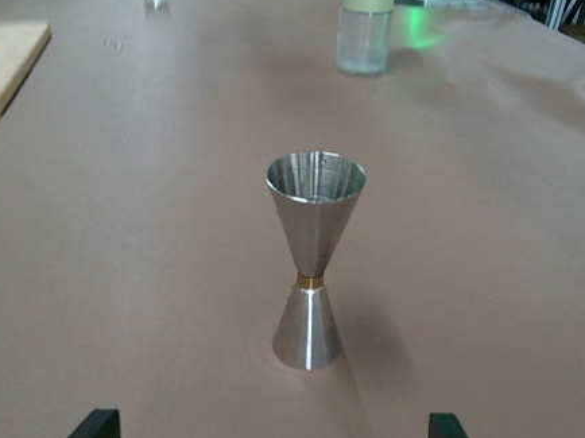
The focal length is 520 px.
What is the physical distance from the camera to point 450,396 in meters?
0.28

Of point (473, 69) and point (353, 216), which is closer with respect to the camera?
point (353, 216)

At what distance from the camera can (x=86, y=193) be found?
44.7 centimetres

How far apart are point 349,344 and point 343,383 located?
3.0 cm

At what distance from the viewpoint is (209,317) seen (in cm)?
32.9

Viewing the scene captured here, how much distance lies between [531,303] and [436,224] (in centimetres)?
10.3

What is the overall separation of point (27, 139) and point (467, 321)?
44.9 centimetres

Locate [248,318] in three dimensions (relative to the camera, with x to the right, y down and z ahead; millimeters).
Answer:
(-27, 63, 329)

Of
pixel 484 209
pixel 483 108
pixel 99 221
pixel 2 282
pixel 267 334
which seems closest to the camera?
pixel 267 334

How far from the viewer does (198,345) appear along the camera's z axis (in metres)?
0.31

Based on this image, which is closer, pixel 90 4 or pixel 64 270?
pixel 64 270

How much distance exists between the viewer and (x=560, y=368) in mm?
300

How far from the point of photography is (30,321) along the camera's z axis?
1.058ft

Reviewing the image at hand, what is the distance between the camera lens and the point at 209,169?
0.49 m

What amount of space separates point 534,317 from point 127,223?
304 millimetres

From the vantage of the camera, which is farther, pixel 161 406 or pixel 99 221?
pixel 99 221

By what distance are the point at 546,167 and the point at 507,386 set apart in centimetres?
29.7

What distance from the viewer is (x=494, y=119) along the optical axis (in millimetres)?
609

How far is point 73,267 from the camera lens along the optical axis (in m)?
0.36

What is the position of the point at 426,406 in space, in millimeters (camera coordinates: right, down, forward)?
(72, 101, 276)

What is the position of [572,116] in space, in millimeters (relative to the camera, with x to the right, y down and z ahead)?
(342, -125, 624)

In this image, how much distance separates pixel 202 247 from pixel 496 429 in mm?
229

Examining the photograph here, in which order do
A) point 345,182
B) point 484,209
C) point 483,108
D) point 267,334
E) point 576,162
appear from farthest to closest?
point 483,108 → point 576,162 → point 484,209 → point 267,334 → point 345,182
